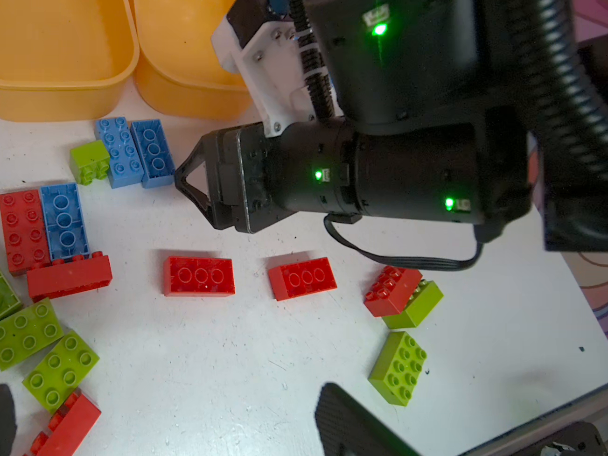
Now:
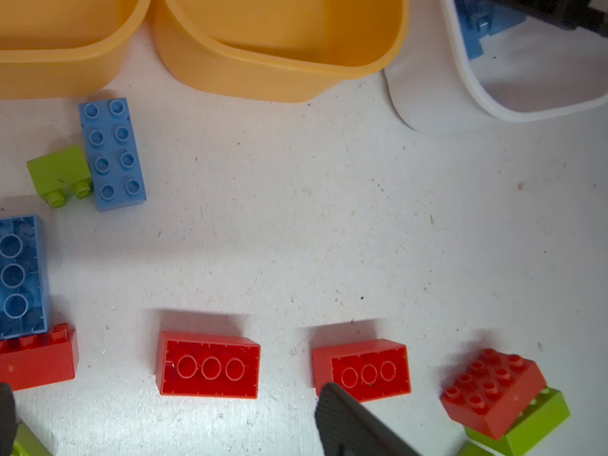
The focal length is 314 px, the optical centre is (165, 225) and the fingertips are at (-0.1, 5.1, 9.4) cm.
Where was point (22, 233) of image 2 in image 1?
[69, 194]
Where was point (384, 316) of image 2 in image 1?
[313, 248]
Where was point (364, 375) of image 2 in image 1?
[304, 277]
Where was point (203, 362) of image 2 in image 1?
[195, 271]
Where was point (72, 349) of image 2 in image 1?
[108, 264]
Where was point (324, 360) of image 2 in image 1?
[276, 271]
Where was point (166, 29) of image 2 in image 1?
[146, 77]
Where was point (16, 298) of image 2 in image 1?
[67, 234]
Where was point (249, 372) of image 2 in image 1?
[227, 277]
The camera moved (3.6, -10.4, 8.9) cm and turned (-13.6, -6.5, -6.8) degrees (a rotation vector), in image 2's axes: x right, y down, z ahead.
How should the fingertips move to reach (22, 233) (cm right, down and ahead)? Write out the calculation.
Same point in image 1: (69, 194)
Lens distortion: small
Without the rotation = (69, 194) rotated by (13.6, 6.5, 6.8) degrees = (112, 108)
Shift in y = 108 − 233 = -125 px
Pixels from centre = 108 − 225 = -117 px
Depth = (focal length × move down − pixels from centre × move ahead) ÷ shift = (314 × (-10.4) − (-117) × 8.9) ÷ (-125) = (-3265.6 − (-1041.3)) ÷ (-125) = -2224.3 ÷ (-125) = 17.8 cm
Right of the camera = (x − centre x) × depth ÷ focal length = (22 − 165) × 17.8 ÷ 314 = -8.1 cm
Down from the camera = (y − centre y) × depth ÷ focal length = (233 − 225) × 17.8 ÷ 314 = 0.5 cm
Offset = (right, down, depth) − fingertips = (-8.1, 0.5, 17.8) − (-0.1, 5.1, 9.4) = (-8.0, -4.6, 8.4) cm
Between the fingers? no
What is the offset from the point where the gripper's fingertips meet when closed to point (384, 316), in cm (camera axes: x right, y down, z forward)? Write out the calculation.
Same point in image 1: (313, 248)
Lens distortion: small
Without the rotation = (313, 248) rotated by (13.6, 6.5, 6.8) degrees = (360, 193)
Shift in y = 193 − 316 = -123 px
Pixels from centre = 193 − 225 = -32 px
Depth = (focal length × move down − pixels from centre × move ahead) ÷ shift = (314 × (-10.4) − (-32) × 8.9) ÷ (-123) = (-3265.6 − (-284.8)) ÷ (-123) = -2980.8 ÷ (-123) = 24.2 cm
Right of the camera ≈ 16.9 cm
Down from the camera ≈ 6.6 cm
Offset = (right, down, depth) − fingertips = (16.9, 6.6, 24.2) − (-0.1, 5.1, 9.4) = (17.0, 1.5, 14.8) cm
Between the fingers? no
